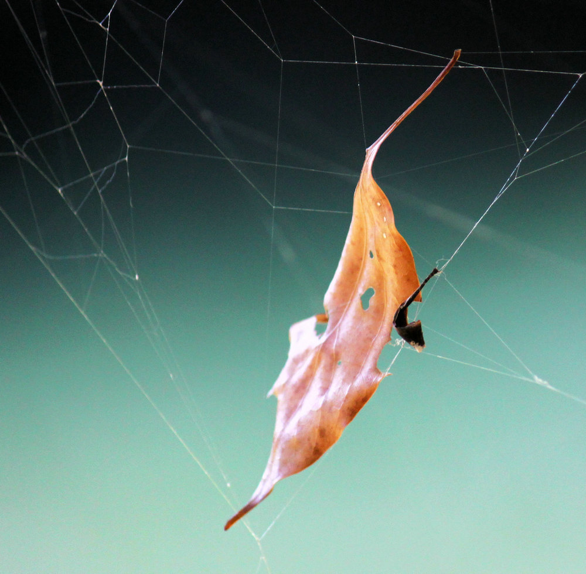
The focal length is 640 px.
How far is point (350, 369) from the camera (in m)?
0.101
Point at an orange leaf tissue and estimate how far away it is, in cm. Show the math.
Position in the image: (347, 331)
Endpoints: (228, 528), (456, 50)
Span in pixels = sqrt((456 - 228)**2 + (528 - 50)**2) = 530 px
Actual span ~ 8.5 cm
Distance from the camera = focal length * actual span / span in pixels = 640 * 8.5 / 530 = 10.3 cm
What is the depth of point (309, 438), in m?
0.098
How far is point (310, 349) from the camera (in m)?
0.107
